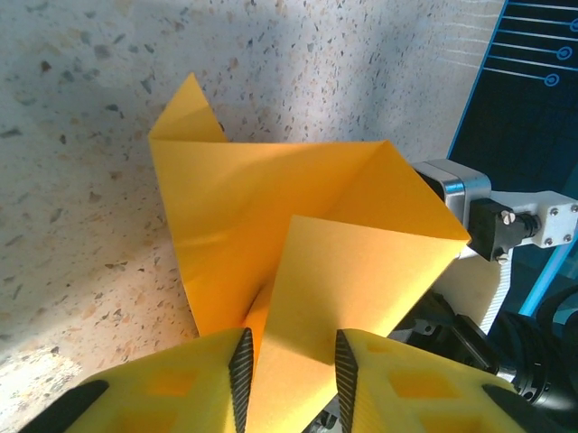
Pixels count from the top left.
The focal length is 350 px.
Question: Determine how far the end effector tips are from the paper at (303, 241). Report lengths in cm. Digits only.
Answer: 3

